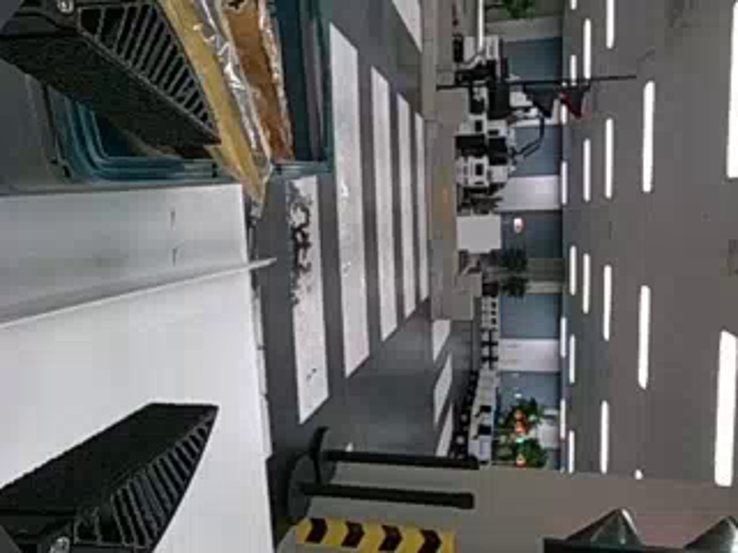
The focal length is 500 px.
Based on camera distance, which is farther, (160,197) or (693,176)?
(693,176)

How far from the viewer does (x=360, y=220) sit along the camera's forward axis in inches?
143.22

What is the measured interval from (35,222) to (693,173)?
16.926 feet

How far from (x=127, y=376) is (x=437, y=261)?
254.06 inches

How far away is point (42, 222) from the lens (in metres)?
0.37

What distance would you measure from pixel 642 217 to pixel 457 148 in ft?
12.33

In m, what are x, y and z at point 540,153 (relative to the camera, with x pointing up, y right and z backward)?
(3.269, 4.551, -12.958)

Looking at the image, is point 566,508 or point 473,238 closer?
point 566,508

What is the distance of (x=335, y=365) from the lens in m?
3.13

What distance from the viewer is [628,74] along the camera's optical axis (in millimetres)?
6485

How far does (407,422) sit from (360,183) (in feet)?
8.84

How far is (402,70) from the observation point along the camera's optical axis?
505.1cm

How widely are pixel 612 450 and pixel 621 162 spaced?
4349mm

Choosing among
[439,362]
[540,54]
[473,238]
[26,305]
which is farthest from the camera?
[540,54]

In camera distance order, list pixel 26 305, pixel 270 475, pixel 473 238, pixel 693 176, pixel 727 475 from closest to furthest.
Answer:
pixel 26 305
pixel 270 475
pixel 727 475
pixel 693 176
pixel 473 238

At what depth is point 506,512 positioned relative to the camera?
2.53m

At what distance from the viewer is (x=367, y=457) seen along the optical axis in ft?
9.18

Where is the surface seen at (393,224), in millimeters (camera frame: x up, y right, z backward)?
(476, 228, -4582)

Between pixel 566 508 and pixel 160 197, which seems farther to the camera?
pixel 566 508

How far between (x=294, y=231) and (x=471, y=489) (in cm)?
172.4

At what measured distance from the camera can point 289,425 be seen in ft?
8.13

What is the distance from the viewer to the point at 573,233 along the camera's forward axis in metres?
11.97

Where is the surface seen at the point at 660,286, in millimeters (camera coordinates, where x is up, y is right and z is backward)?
(-114, 3203, -5293)
